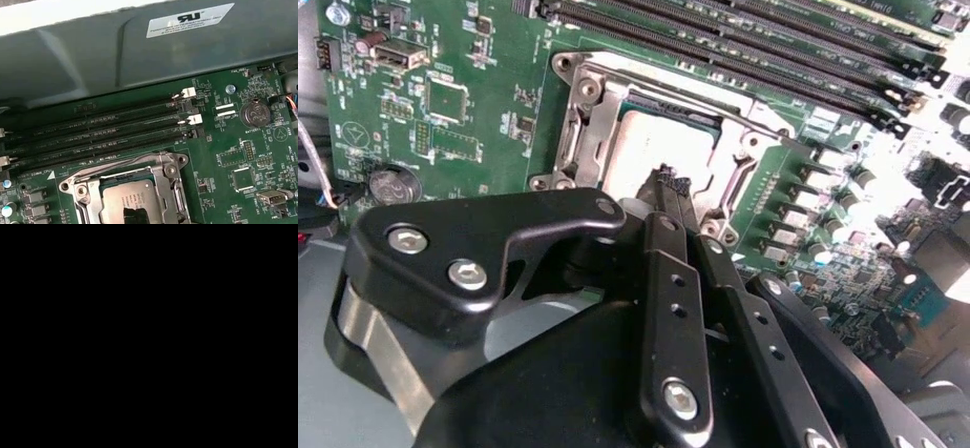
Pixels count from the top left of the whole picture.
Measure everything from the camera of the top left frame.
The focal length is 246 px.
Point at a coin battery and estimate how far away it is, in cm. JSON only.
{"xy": [252, 115], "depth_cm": 19.3}
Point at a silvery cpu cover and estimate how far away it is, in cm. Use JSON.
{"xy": [171, 184], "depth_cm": 19.0}
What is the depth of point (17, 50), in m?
0.092
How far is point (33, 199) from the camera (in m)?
0.182
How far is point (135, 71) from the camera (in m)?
0.151
